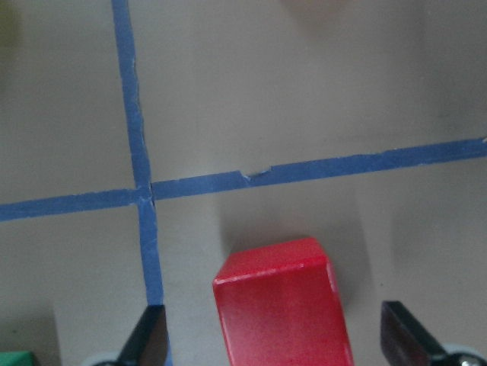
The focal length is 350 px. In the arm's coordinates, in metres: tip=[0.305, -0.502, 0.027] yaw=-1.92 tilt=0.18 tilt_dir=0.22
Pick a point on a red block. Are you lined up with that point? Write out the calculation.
Red block: pixel (281, 305)
Where the gripper would land: (271, 310)
Error right in the image ≈ 0.004 m
Error up in the image ≈ 0.009 m
Image right, in the arm's axes = (cos(yaw), sin(yaw)) = (cos(-1.92), sin(-1.92)) = (-0.342, -0.940)
Image up, in the arm's axes = (-sin(yaw), cos(yaw)) = (0.940, -0.342)
Move = error right * image right + error up * image up = 0.004 * (-0.342, -0.940) + 0.009 * (0.940, -0.342) = (0.007, -0.007) m
New position = tip + move = (0.305, -0.502) + (0.007, -0.007) = (0.312, -0.509) m
Distance to move = sqrt(0.007^2 + (-0.007)^2) = 0.010 m
Lined up (within 0.02 m)? 0.010 < 0.02, so yes
